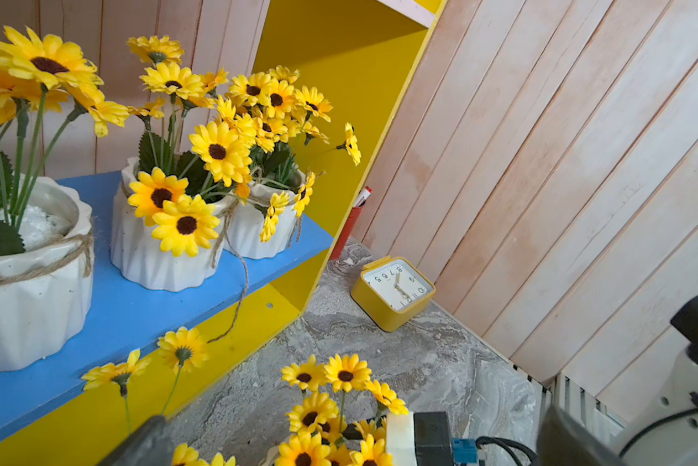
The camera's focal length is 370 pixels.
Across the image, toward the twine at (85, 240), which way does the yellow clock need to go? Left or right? Left.
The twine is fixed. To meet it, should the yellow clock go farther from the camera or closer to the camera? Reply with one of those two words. Closer.
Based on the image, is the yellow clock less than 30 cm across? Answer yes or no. Yes.
